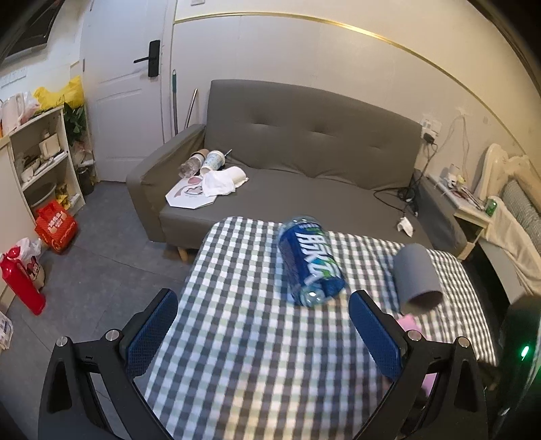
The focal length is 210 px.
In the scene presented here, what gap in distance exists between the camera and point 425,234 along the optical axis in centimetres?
76.2

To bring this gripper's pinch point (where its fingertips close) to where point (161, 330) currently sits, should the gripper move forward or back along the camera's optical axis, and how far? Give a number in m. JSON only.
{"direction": "back", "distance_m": 0.047}

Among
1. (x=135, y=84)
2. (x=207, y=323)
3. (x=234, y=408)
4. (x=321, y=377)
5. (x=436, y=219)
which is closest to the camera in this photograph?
(x=234, y=408)

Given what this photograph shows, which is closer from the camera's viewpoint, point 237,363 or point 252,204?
point 237,363

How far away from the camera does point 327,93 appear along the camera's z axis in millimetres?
814

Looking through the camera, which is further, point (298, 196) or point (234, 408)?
point (298, 196)

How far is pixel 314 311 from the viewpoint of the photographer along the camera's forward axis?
0.818 feet

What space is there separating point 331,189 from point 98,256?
1.260 meters

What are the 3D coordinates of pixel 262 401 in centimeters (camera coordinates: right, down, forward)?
(0.0, 17.1, 15.9)

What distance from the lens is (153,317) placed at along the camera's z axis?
0.078 m

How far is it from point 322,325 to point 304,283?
69mm

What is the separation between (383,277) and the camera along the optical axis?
11.73 inches

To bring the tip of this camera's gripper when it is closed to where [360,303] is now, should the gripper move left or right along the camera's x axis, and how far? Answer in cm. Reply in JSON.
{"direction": "right", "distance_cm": 5.0}

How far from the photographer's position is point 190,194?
2.582ft

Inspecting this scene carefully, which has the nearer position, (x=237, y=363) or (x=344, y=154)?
(x=237, y=363)

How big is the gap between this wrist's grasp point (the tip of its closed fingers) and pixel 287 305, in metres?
0.141

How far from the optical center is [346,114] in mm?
845

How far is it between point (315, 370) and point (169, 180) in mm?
841

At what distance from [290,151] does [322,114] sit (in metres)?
0.251

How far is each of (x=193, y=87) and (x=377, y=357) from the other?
1.310 metres

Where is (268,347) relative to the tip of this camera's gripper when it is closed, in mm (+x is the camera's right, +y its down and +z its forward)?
(6, 95, 78)

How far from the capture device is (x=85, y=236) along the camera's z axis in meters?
0.950

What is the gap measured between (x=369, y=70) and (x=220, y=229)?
1.122 meters

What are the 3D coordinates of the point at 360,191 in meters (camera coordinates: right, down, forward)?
(0.497, -0.205, 0.962)

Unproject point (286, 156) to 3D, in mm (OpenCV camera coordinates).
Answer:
(116, -380, 996)

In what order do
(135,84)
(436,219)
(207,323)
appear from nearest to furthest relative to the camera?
1. (207,323)
2. (436,219)
3. (135,84)

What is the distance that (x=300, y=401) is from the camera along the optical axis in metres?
0.160
